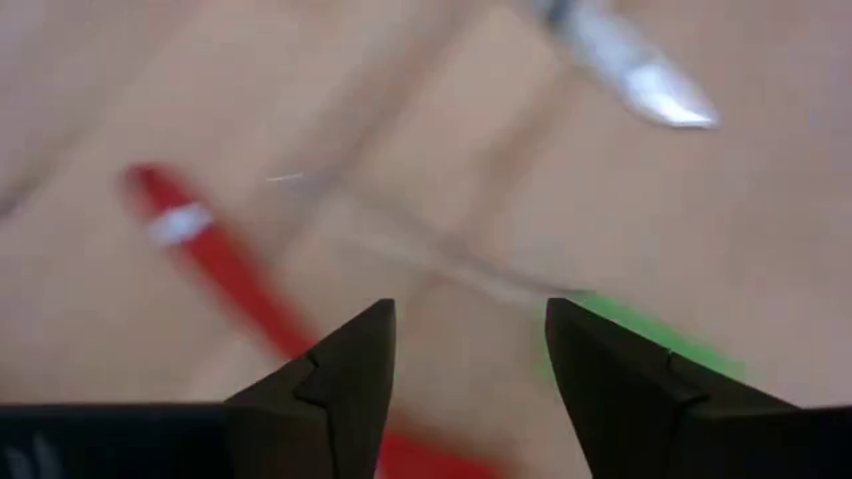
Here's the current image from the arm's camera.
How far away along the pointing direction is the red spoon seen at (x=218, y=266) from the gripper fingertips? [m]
Around 0.045 meters forward.

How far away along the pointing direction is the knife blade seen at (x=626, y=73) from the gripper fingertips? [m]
Around 0.074 meters forward.

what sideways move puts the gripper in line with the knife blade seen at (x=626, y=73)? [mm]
Roughly 62 millimeters right for the knife blade seen at (x=626, y=73).

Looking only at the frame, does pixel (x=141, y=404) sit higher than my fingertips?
No.

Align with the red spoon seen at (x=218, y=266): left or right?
Should be left.

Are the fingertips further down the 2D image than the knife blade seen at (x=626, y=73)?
Yes.

